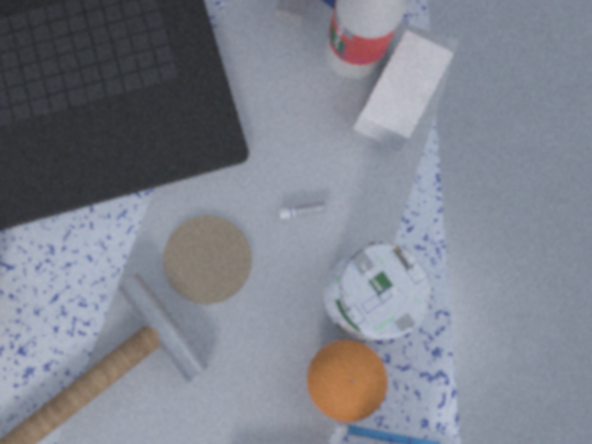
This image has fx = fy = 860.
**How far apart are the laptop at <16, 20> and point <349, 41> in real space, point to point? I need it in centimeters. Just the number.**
34

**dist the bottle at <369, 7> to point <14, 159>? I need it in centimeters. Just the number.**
37

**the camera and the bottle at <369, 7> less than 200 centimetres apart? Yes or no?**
yes

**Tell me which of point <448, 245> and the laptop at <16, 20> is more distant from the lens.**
point <448, 245>

